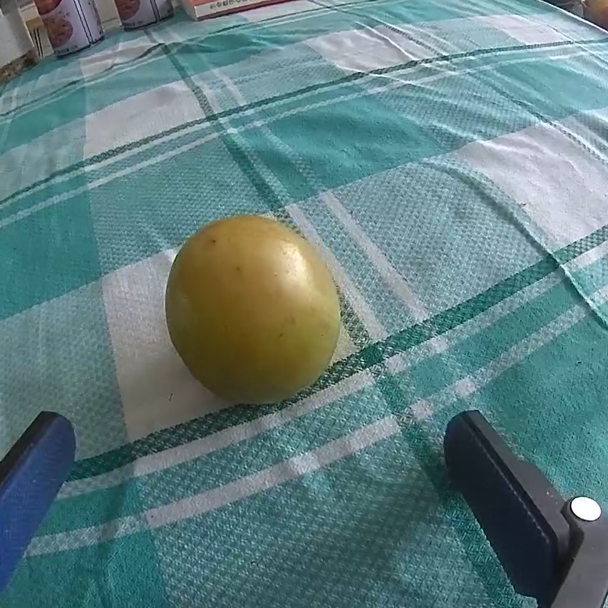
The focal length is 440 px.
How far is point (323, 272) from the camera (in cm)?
11.3
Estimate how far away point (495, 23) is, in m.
0.303
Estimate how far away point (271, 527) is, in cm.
10.3
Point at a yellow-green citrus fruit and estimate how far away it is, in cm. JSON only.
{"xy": [251, 308], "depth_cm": 10.0}
